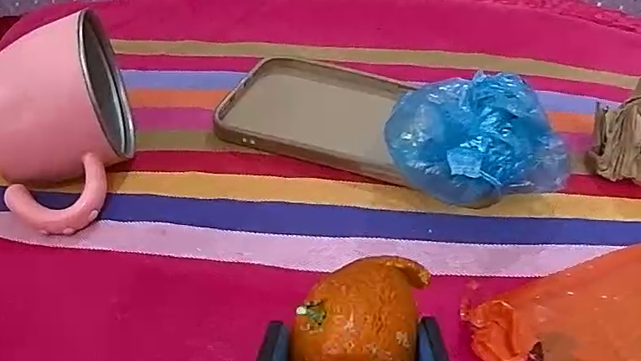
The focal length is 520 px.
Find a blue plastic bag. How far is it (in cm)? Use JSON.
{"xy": [472, 141], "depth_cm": 19.3}
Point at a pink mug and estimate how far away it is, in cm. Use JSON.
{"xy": [49, 112], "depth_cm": 19.1}
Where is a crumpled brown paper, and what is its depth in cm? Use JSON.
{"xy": [632, 141], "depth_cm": 22.4}
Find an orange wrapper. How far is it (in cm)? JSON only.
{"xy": [611, 338], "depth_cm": 17.2}
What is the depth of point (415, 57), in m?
0.313
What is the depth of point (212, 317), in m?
0.177
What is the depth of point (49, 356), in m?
0.158
